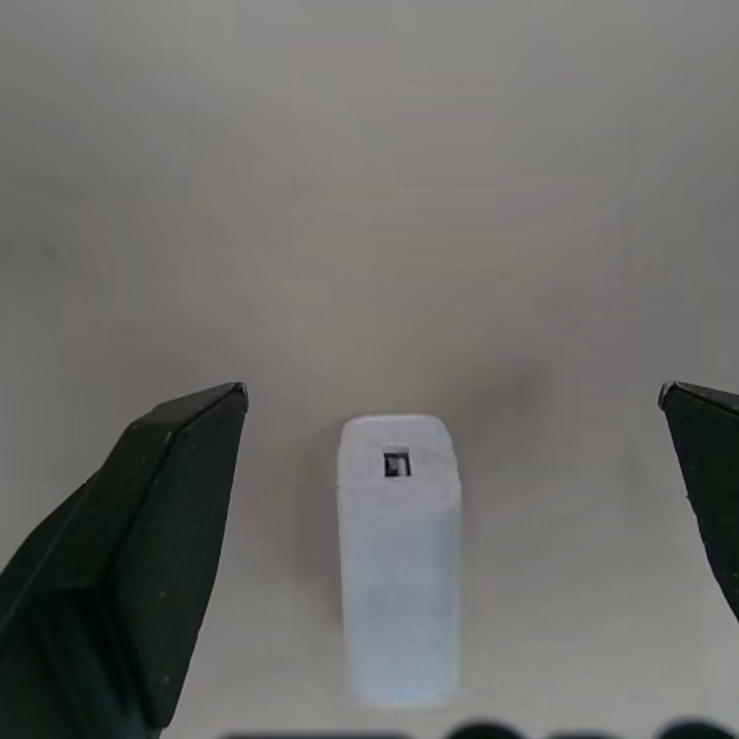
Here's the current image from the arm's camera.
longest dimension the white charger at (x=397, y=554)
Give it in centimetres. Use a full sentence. The physical length of the white charger at (x=397, y=554) comes to roughly 5.4 cm.
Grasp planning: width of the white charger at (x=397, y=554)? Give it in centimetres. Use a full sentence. The width across the white charger at (x=397, y=554) works out to 2.1 cm.
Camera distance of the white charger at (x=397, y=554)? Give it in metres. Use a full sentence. The camera is separated from the white charger at (x=397, y=554) by 0.107 m.
